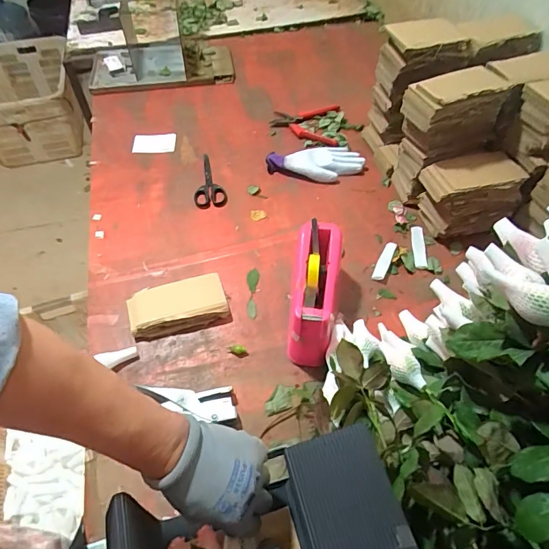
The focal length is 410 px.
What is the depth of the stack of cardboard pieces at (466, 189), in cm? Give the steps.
Edges: (418, 176), (528, 176)
Real span parallel to the image plane ≈ 20.1 cm
Apparent span = 528 - 418 = 110 px
Distance = focal length × real span / apparent span = 410 × 20.1 / 110 = 74.9 cm
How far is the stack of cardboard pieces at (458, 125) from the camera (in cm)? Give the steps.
Edges: (392, 174), (511, 86)
Real span parallel to the image plane ≈ 27.6 cm
Apparent span = √((511 - 392)² + (174 - 86)²) = 148 px
Distance = focal length × real span / apparent span = 410 × 27.6 / 148 = 76.5 cm
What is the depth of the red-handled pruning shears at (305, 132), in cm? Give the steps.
Edges: (274, 112), (338, 145)
Real span parallel to the image plane ≈ 17.4 cm
Apparent span = √((338 - 274)² + (145 - 112)²) = 72 px
Distance = focal length × real span / apparent span = 410 × 17.4 / 72 = 99.1 cm
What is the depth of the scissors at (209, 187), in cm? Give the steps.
Edges: (203, 154), (227, 202)
Real span parallel to the image plane ≈ 11.3 cm
Apparent span = √((227 - 203)² + (202 - 154)²) = 54 px
Distance = focal length × real span / apparent span = 410 × 11.3 / 54 = 85.8 cm
